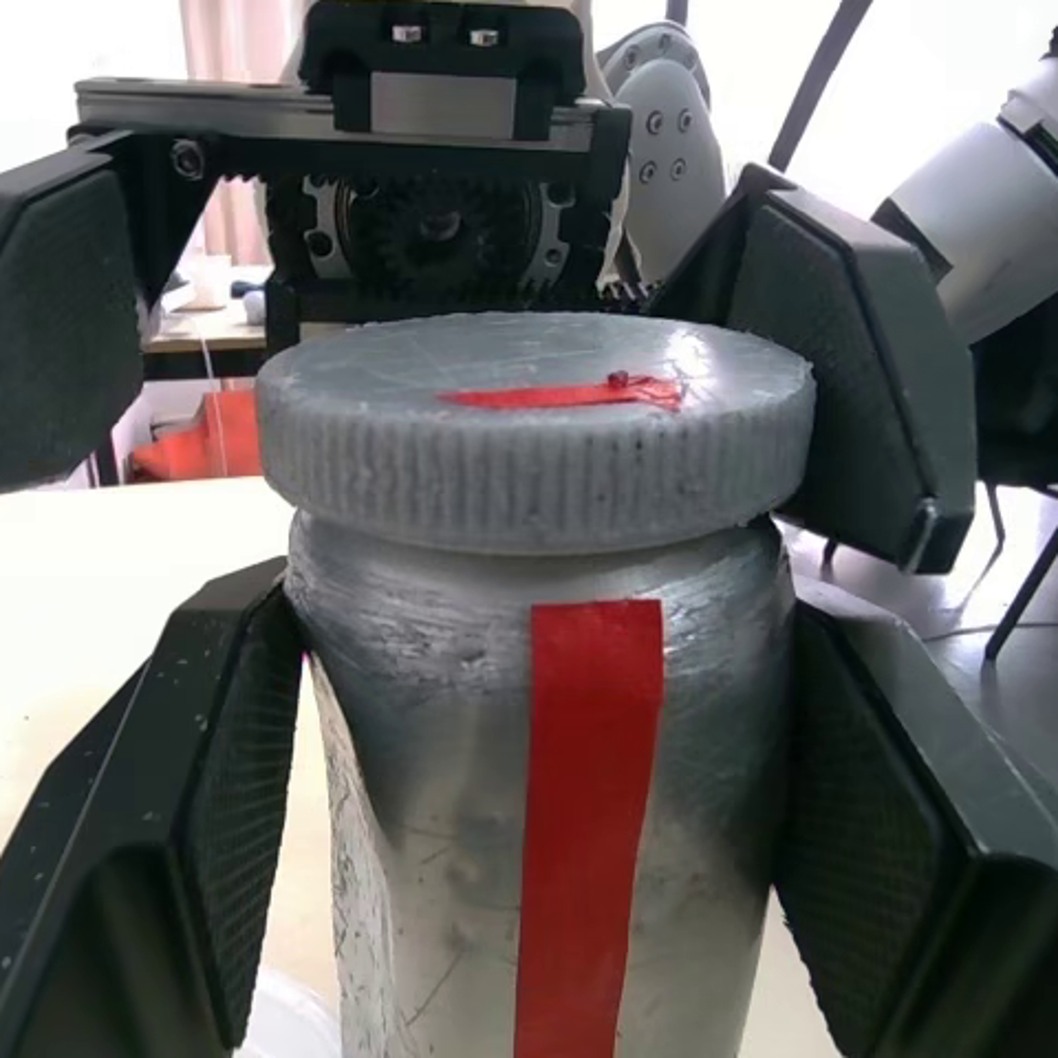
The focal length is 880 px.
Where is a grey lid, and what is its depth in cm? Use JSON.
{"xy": [366, 446], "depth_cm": 6.5}
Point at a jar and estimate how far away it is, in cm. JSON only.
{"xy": [455, 523], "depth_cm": 6.3}
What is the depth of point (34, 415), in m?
0.08
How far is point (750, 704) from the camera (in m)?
0.07
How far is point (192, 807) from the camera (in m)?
0.06
